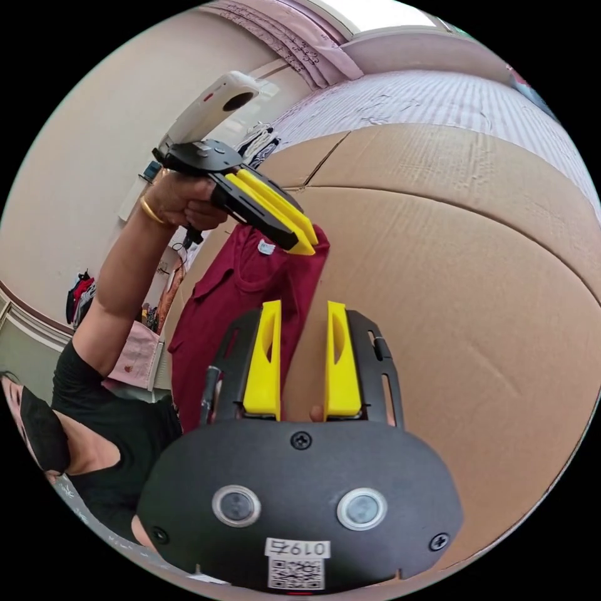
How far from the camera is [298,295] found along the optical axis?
30.2 centimetres

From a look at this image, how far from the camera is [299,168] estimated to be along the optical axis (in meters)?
0.524

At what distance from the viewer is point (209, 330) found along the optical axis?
0.487 m

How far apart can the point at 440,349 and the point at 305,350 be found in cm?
19.7

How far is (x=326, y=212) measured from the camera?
36.1 cm

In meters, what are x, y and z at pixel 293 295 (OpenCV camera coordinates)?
(-0.013, -0.018, 0.306)

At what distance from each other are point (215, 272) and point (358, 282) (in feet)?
1.670

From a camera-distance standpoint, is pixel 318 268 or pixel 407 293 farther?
pixel 318 268

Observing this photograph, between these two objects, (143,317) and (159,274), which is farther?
(159,274)

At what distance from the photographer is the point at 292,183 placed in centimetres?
51.0

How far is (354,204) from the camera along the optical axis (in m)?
0.321

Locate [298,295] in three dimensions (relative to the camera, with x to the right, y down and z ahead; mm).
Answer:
(-5, -17, 302)

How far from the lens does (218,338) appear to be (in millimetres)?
439

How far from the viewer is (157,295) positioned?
65.39 inches

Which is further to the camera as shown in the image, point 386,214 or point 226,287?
point 226,287

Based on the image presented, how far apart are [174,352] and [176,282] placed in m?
0.840

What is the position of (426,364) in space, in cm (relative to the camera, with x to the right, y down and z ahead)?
(15.1, 7.2, 17.3)

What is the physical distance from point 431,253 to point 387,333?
0.441 ft

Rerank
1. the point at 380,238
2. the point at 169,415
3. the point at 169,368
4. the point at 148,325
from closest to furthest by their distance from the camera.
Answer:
the point at 380,238, the point at 169,415, the point at 169,368, the point at 148,325

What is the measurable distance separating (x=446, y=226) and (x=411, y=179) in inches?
5.51

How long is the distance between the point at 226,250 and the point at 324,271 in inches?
17.37

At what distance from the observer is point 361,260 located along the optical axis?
0.274 meters

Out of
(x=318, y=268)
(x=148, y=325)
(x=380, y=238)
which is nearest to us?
(x=380, y=238)
